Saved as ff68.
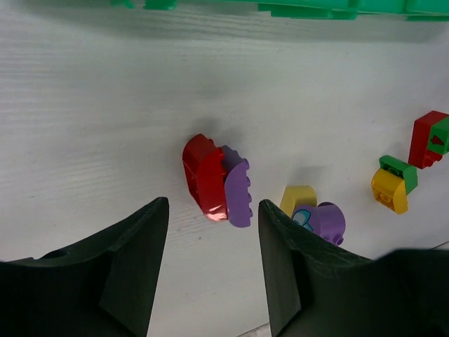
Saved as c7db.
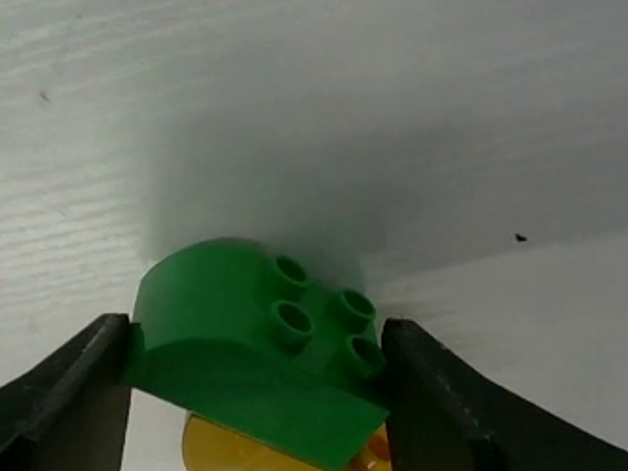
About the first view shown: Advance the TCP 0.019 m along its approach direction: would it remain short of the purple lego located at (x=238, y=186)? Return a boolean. true
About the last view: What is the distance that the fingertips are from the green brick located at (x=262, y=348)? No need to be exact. around 0.02 m
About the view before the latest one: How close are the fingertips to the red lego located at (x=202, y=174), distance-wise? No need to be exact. around 0.04 m
